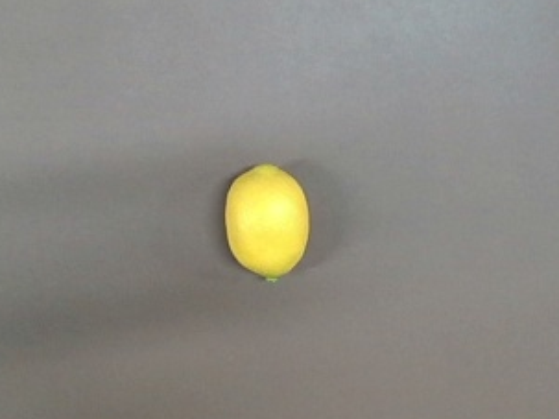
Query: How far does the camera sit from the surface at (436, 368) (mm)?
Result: About 608 millimeters
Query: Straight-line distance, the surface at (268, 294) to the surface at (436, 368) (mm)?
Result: About 160 millimeters
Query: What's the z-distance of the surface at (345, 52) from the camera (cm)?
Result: About 55.4 centimeters
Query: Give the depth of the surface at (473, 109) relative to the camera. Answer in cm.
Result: About 56.1 centimeters
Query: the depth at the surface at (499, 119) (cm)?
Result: About 56.2 centimeters
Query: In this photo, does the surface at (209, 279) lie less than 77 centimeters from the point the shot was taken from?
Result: Yep
